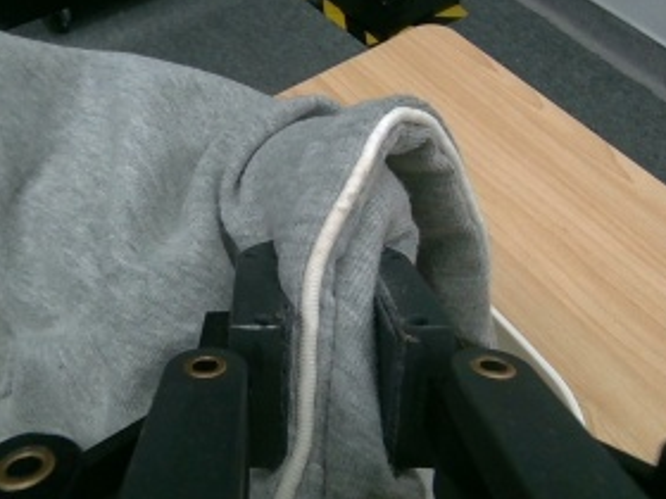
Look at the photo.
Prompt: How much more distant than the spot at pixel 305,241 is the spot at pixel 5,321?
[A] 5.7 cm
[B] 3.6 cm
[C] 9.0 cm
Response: [B] 3.6 cm

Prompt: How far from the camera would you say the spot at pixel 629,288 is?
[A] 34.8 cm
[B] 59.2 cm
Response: [A] 34.8 cm

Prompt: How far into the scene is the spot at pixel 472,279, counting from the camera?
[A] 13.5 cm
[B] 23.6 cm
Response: [A] 13.5 cm

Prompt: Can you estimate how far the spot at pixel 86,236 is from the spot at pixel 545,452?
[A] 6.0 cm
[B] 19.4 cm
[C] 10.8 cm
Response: [C] 10.8 cm

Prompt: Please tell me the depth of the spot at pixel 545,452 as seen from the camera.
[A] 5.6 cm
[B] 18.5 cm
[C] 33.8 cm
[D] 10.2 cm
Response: [A] 5.6 cm

